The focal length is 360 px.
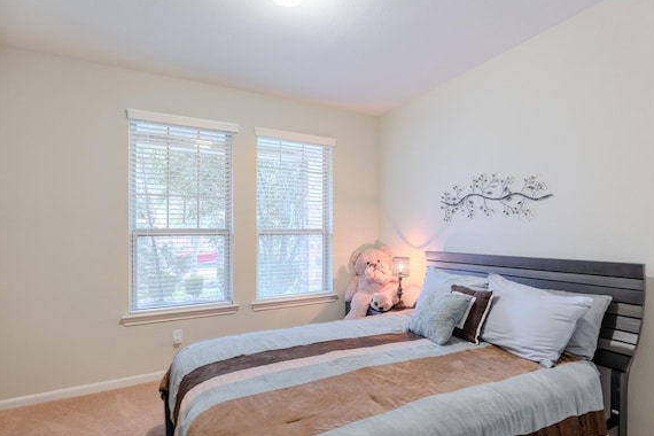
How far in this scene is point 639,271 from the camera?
6.24 ft

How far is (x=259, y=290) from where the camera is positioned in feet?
11.8

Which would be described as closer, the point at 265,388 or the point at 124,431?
the point at 265,388

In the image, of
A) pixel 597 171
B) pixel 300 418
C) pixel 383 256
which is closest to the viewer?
pixel 300 418

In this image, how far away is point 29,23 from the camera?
94.0 inches

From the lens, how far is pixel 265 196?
3.65 m

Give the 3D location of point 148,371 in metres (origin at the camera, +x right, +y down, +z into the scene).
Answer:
(-1.51, 1.30, 3.12)

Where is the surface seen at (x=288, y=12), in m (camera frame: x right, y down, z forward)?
(-0.24, -1.27, 2.23)

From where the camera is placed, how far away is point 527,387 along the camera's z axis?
1.63 m

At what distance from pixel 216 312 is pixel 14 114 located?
2.17 metres

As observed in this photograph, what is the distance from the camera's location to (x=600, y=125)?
2.17m

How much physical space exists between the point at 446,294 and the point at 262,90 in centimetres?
250

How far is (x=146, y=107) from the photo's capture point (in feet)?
10.2

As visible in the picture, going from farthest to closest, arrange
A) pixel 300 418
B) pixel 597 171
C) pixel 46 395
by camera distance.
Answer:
pixel 46 395 → pixel 597 171 → pixel 300 418

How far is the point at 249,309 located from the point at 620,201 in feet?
9.92

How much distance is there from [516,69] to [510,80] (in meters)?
0.09

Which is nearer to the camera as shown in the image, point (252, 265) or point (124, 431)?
point (124, 431)

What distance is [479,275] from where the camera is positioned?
2.83m

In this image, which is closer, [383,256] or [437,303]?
[437,303]

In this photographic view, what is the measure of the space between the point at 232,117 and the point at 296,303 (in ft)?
6.40

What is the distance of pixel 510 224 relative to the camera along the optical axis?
273 centimetres

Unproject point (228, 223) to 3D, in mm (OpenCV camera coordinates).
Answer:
(-927, 49, 3461)

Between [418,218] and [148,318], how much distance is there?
8.66ft
